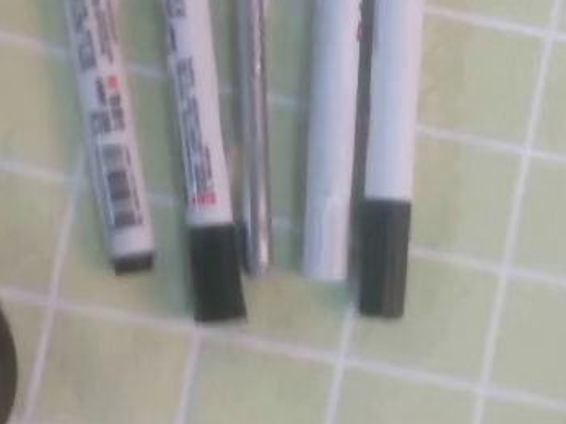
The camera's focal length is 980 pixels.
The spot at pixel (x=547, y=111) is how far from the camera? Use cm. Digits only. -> 32.4
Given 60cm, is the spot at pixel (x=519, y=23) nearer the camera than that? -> Yep.
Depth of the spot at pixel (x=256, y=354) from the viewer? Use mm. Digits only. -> 319
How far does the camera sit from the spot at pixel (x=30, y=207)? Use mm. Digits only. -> 320
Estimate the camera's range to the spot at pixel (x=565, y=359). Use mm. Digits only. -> 320
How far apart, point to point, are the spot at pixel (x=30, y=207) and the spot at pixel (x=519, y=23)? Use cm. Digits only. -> 17.1
